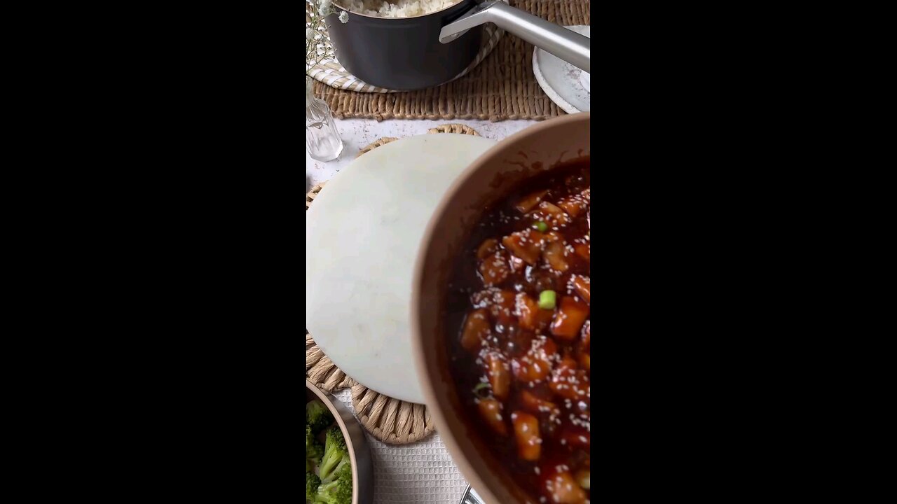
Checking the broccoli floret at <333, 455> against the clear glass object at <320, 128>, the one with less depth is the broccoli floret.
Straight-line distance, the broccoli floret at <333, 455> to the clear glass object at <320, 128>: 37.4 centimeters.
